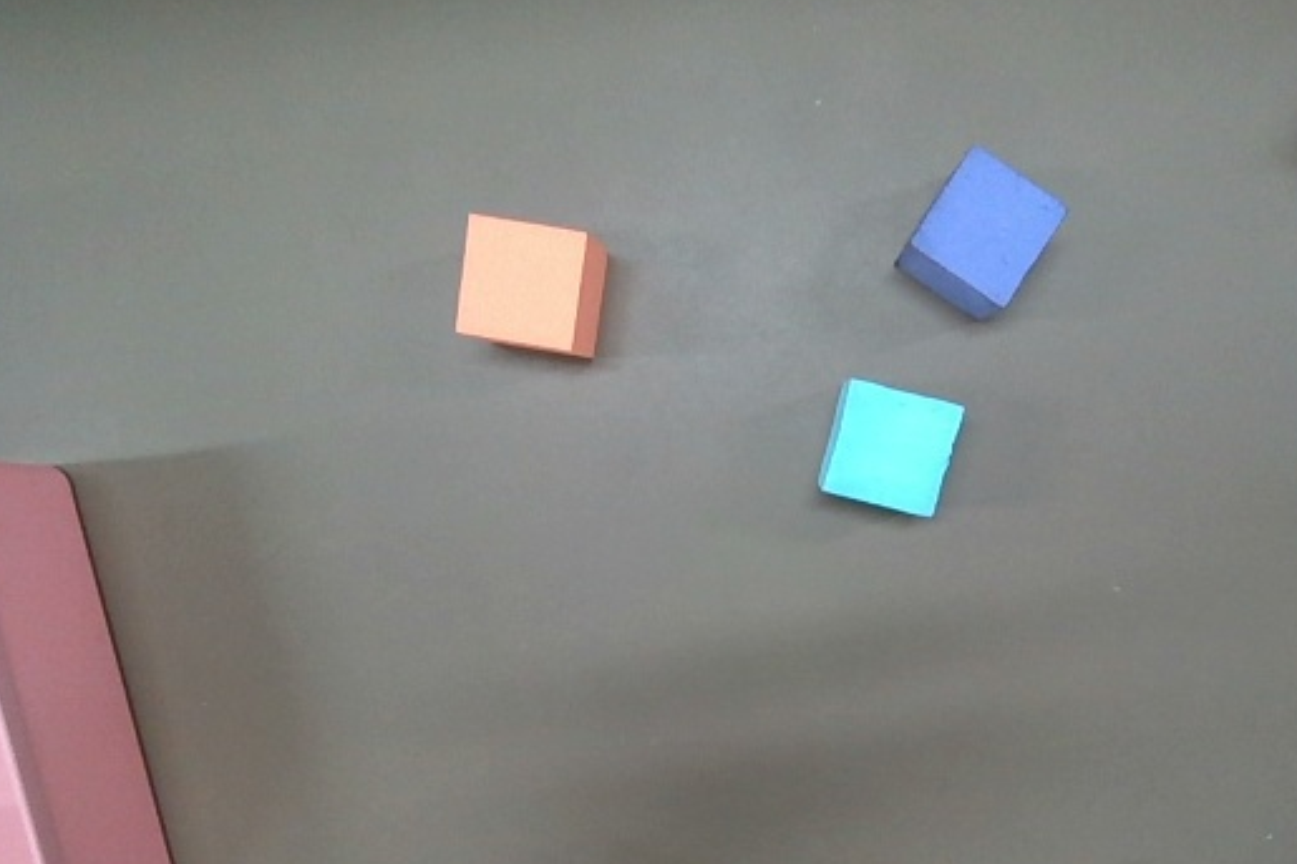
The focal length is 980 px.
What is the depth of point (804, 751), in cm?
58.5
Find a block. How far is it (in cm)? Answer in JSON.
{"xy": [991, 222], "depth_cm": 48.2}
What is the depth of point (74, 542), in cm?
54.8
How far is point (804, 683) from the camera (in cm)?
57.9
